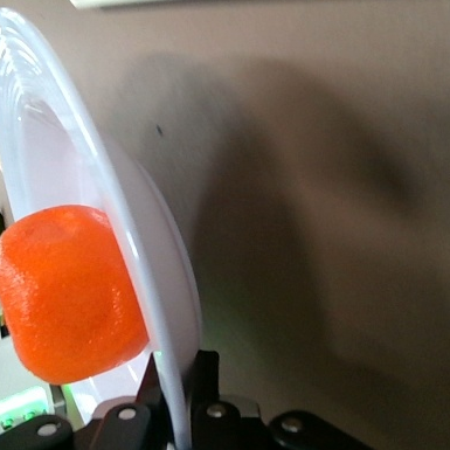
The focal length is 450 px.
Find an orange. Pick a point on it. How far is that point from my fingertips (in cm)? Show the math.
Where the fingertips would meet: pixel (184, 374), depth ≈ 16.4 cm
Orange: pixel (62, 283), depth ≈ 15.3 cm
Forward = object depth − fingertip depth = 15.3 − 16.4 = -1.1 cm
Right of the fingertips ≈ -4.1 cm
Down from the fingertips ≈ -3.5 cm
Distance = √(forward² + right² + down²) = √((-1.1)² + (-4.1)² + (-3.5)²) = 5.5 cm
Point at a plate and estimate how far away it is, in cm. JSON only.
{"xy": [56, 158], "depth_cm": 23.1}
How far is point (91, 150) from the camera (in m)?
0.120
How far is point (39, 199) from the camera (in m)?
0.252
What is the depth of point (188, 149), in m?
0.206
